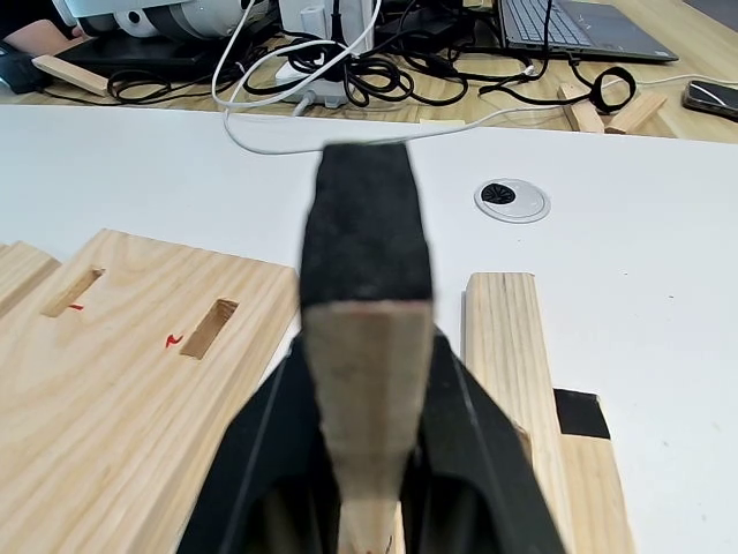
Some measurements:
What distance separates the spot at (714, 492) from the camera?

0.15 metres

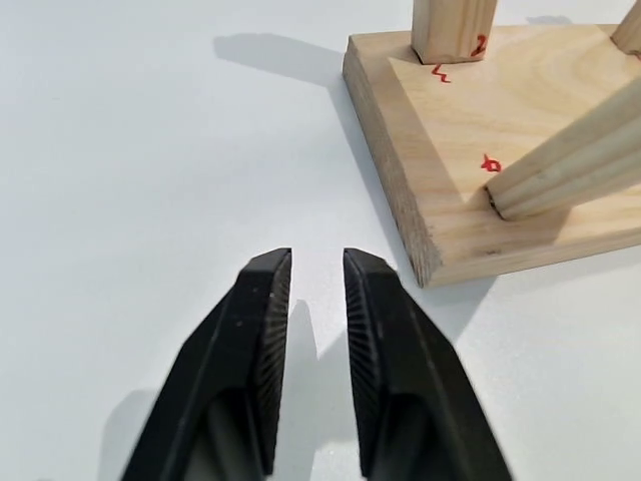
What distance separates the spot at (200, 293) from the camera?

0.13 metres

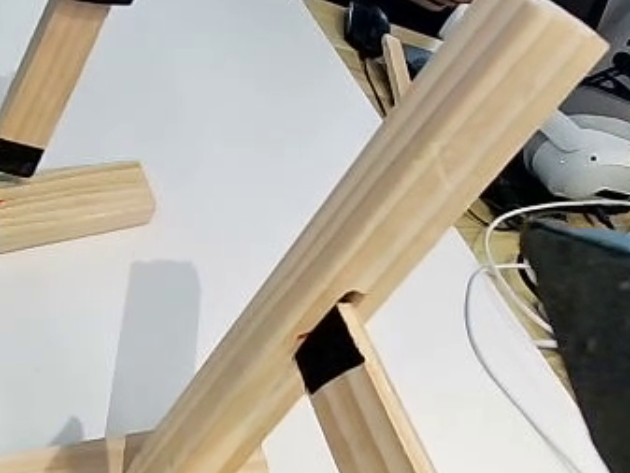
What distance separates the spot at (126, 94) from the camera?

0.39 metres

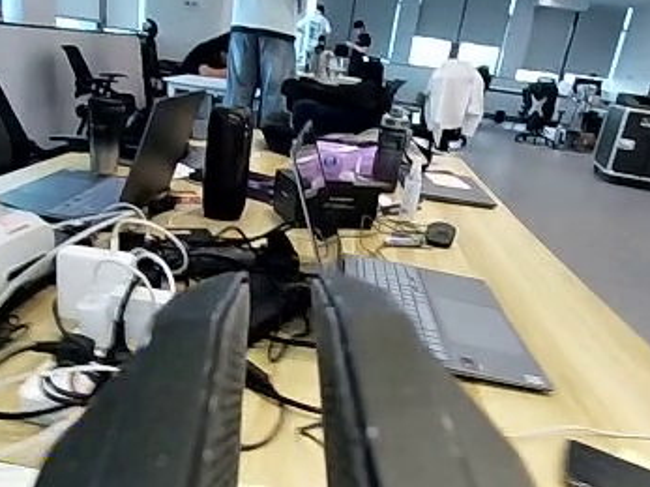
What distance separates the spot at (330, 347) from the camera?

0.07 metres

